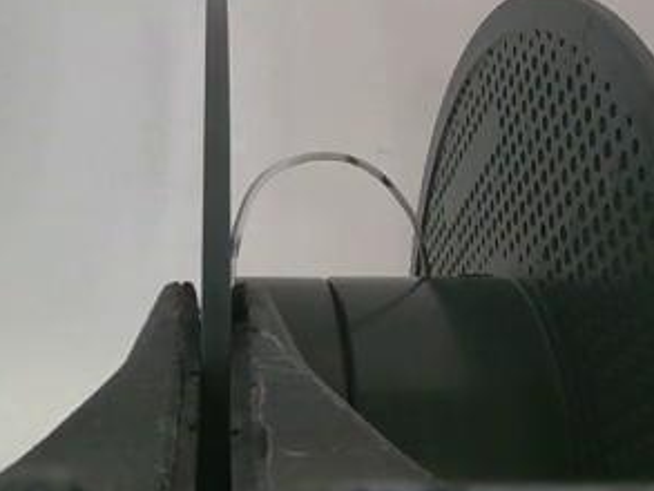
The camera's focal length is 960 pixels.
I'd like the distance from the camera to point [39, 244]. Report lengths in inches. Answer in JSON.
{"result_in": 18.6}
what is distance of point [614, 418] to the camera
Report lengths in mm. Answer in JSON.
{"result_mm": 156}
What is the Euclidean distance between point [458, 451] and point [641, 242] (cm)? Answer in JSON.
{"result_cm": 4.9}
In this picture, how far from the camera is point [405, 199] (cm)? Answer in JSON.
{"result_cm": 54.0}
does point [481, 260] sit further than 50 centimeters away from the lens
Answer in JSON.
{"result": false}
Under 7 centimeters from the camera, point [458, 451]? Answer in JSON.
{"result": false}
